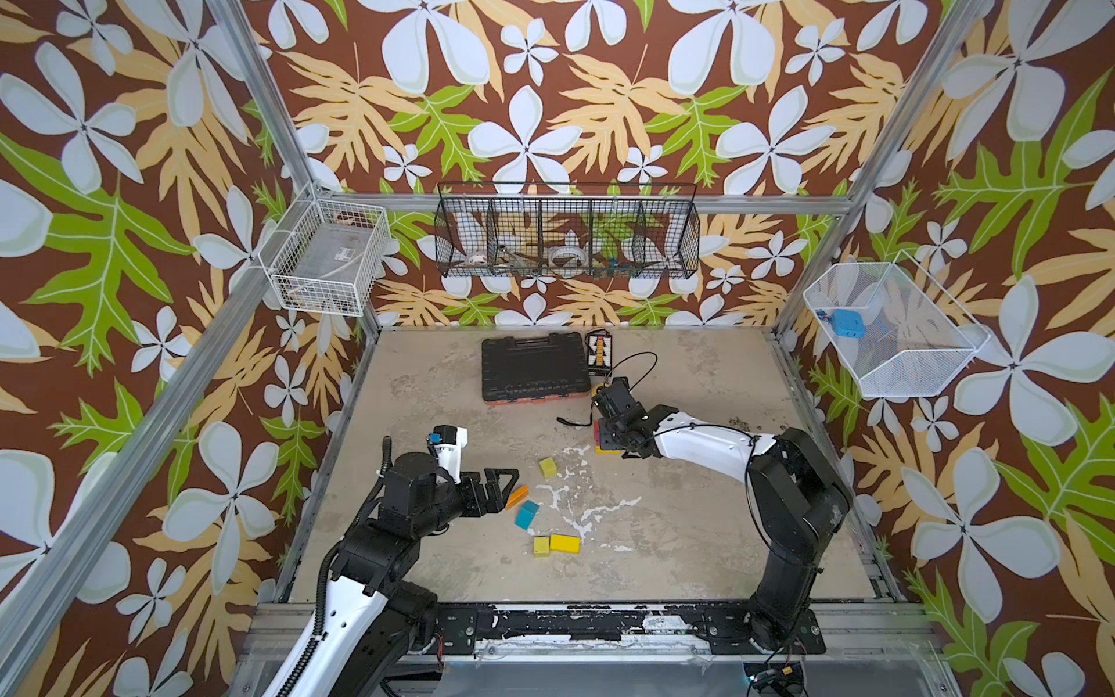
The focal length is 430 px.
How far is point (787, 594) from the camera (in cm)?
59.4
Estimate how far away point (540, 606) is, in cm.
78.3
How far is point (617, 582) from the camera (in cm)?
81.1
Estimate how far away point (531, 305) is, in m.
1.203
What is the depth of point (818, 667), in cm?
72.8
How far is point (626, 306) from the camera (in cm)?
120.9
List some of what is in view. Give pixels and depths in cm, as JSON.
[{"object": "lime cube block", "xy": [549, 466], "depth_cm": 93.2}, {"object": "yellow rectangular block", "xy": [569, 544], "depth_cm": 84.4}, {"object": "black base rail", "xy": [443, 625], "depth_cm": 75.5}, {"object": "small black bit holder", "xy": [599, 342], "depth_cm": 117.6}, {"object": "black tool case", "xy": [551, 367], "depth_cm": 110.1}, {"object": "teal block", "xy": [528, 510], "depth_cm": 87.3}]
